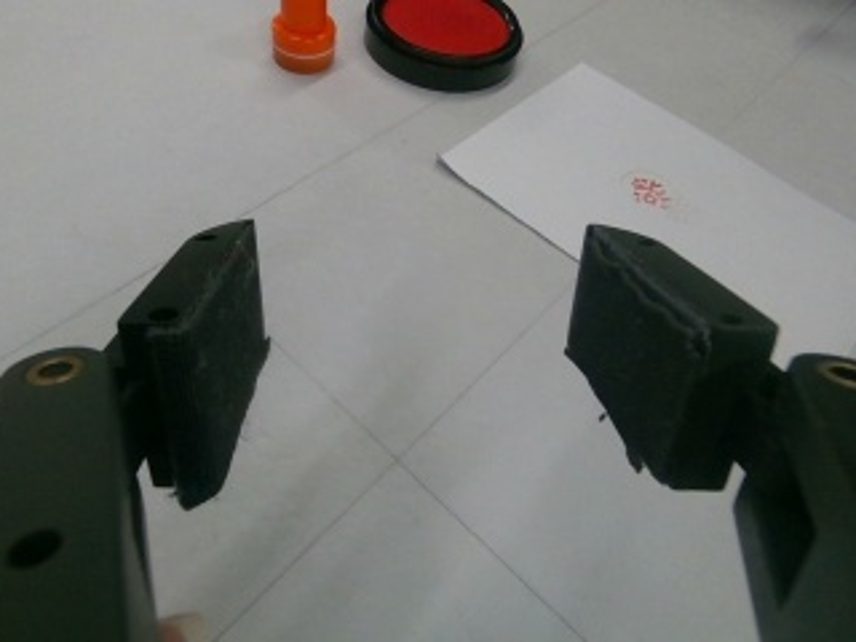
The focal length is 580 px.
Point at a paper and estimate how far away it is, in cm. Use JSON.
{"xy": [587, 159], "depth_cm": 22.4}
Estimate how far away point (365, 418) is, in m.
0.151
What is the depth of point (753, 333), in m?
0.076
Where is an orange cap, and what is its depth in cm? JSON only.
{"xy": [319, 33], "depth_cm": 22.7}
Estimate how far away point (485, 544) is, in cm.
13.6
